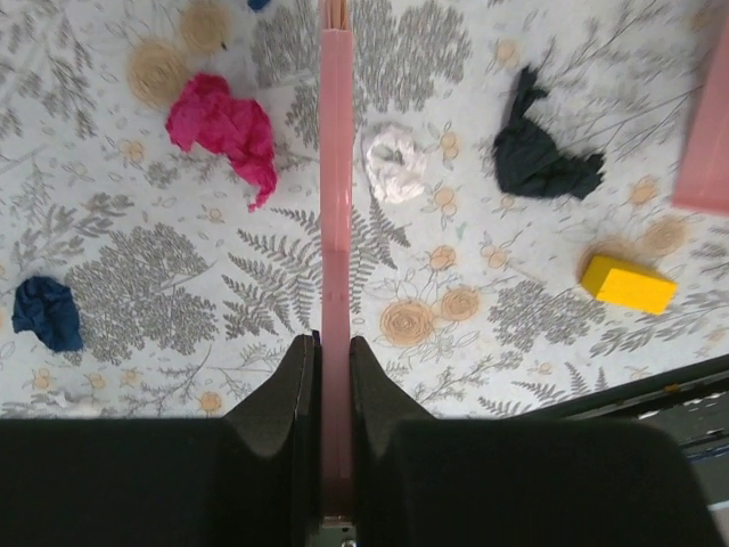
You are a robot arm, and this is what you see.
### Which has the larger distance to the camera, point x=539, y=392 or point x=21, y=312?
point x=539, y=392

### Which has the larger distance to the camera, point x=707, y=352 or point x=402, y=105?
point x=707, y=352

### I'd like the distance from the camera to point x=10, y=51. Measure in mm. Leave out the unit.
291

### Find the depth of point x=63, y=66. Measure in mm. Leave out the unit.
296

### Camera-to-point x=668, y=170 range (mm)? Leave out the unit.
329

### What is the Euclidean distance between point x=10, y=51 and point x=668, y=170 (mm)? Leave out the unit.
426

### What is the true 3D distance from point x=21, y=312 to point x=539, y=392 (mm)? Leave out the unit.
397

